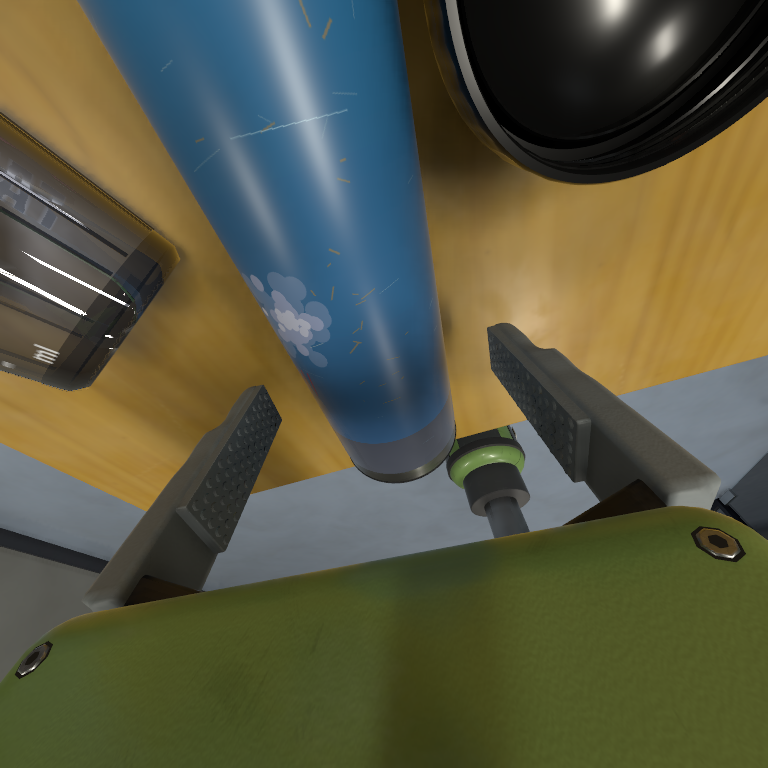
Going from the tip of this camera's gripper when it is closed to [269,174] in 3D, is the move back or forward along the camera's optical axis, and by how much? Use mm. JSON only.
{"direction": "back", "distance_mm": 76}

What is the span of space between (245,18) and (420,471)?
0.163 m

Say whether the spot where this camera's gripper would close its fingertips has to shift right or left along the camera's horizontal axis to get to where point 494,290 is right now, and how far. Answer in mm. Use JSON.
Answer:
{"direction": "right", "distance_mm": 64}

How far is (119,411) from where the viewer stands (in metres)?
0.207

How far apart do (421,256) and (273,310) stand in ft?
0.169

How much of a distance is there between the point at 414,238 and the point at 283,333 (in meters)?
0.054

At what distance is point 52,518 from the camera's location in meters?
1.725

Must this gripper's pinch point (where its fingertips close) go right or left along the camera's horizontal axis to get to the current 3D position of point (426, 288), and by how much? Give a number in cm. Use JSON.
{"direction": "right", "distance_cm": 1.8}

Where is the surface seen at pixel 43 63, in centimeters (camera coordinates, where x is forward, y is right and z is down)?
(10.0, -11.0, -10.3)

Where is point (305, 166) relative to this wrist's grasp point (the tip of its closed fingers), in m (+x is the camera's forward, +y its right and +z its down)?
(-0.077, -0.014, -0.045)

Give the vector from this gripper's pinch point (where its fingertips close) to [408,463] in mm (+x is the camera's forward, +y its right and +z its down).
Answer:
(11, 16, 44)

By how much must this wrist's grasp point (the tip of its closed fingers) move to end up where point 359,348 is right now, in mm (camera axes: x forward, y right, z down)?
(-41, -5, -9)

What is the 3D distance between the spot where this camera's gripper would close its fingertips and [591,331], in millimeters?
147

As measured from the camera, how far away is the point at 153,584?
70 mm

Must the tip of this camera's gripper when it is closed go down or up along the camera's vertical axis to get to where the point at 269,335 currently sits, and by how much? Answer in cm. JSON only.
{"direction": "up", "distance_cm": 2.4}

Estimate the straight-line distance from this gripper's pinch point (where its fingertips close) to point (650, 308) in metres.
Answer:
0.176

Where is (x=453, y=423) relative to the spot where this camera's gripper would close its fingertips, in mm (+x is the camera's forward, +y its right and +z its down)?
(27, 42, 25)

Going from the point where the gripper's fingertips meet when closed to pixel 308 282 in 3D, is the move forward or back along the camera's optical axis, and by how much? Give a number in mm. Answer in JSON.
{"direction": "back", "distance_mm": 58}

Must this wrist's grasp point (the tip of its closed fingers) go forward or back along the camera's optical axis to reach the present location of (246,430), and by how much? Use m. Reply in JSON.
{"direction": "back", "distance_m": 0.024}

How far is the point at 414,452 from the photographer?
15.3 cm
